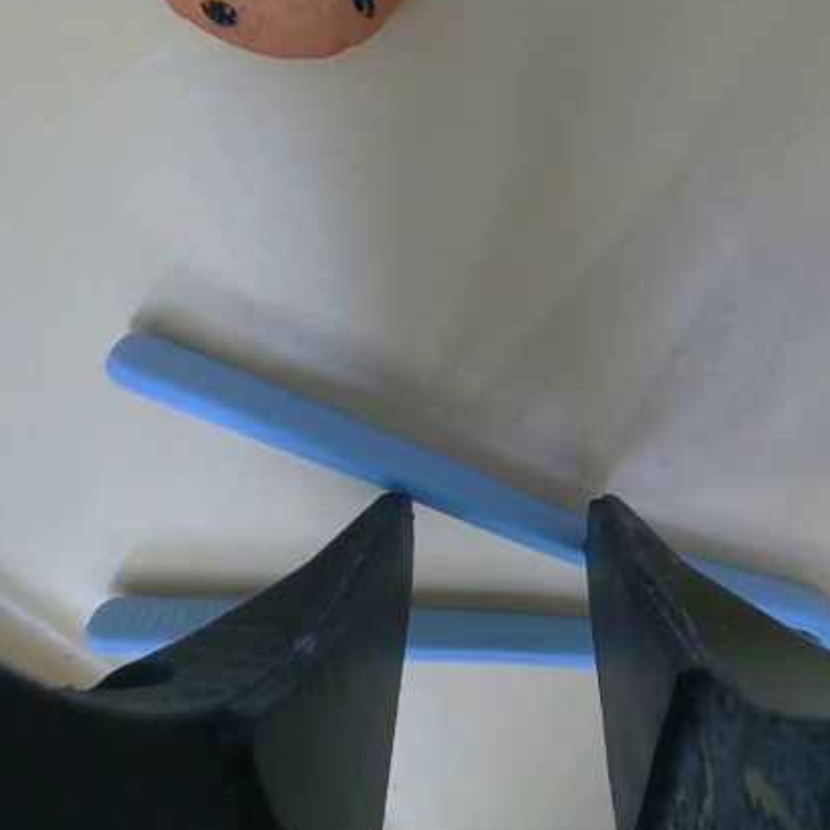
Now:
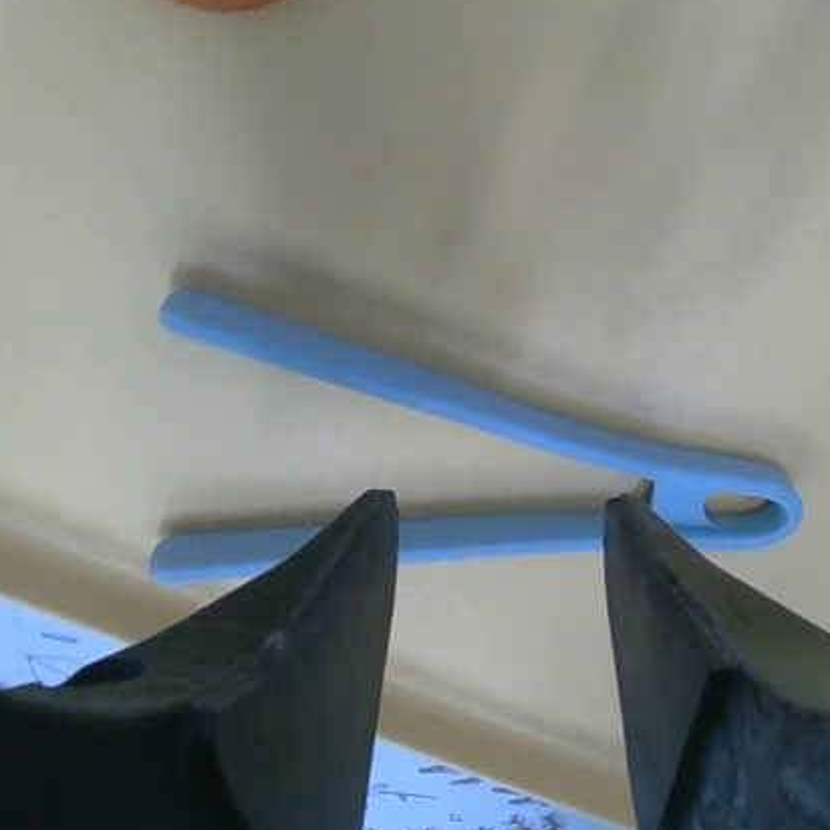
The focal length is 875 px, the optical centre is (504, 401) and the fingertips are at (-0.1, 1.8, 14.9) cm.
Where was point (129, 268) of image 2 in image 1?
[87, 300]
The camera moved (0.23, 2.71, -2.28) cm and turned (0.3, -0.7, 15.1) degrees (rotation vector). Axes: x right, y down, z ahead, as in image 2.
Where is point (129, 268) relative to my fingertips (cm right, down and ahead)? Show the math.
Match in image 1: (87, 300)
Lens distortion: small
With the camera's turn undone = (87, 300) rotated by (-0.3, 0.7, -15.1) degrees = (89, 415)
Shift in y = 415 - 268 = 147 px
Pixels from centre = 415 - 401 = 14 px
Depth = (focal length * move down - pixels from centre * move ahead) / shift = (875 * 2.71 - 14 * (-2.28)) / 147 = (2371.25 - (-31.92)) / 147 = 2403.17 / 147 = 16.3 cm
Right of the camera = (x - centre x) * depth / focal length = (129 - 504) * 16.3 / 875 = -7.0 cm
Down from the camera = (y - centre y) * depth / focal length = (268 - 401) * 16.3 / 875 = -2.5 cm
Offset = (right, down, depth) - fingertips = (-7.0, -2.5, 16.3) - (-0.1, 1.8, 14.9) = (-6.9, -4.3, 1.4) cm
If I closed now, would that point be between the fingertips? no
